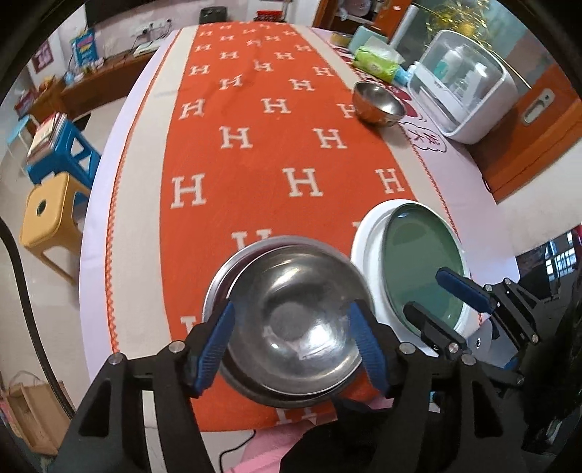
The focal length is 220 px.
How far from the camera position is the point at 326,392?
6.04 inches

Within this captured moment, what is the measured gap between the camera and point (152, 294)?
0.681 ft

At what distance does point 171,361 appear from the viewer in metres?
0.065

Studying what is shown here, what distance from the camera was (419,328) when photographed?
0.442ft

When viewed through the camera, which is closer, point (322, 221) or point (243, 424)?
point (243, 424)

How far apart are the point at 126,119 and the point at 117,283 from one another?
1.001ft

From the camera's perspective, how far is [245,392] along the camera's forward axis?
15.2cm

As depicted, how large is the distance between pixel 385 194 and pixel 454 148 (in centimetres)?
37.9

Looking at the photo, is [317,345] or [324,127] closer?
[317,345]

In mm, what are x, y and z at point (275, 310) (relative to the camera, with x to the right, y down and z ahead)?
(-11, 51, 171)

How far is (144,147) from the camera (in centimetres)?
26.6

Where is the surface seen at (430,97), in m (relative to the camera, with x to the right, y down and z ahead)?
(0.390, -0.413, 0.427)

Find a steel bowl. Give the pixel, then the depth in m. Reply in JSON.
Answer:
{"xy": [295, 328], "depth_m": 0.171}

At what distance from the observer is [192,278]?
223mm

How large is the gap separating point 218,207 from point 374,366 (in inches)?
9.25

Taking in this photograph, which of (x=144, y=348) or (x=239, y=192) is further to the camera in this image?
(x=239, y=192)

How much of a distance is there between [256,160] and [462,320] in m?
0.373

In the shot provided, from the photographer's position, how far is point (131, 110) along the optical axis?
0.945 ft
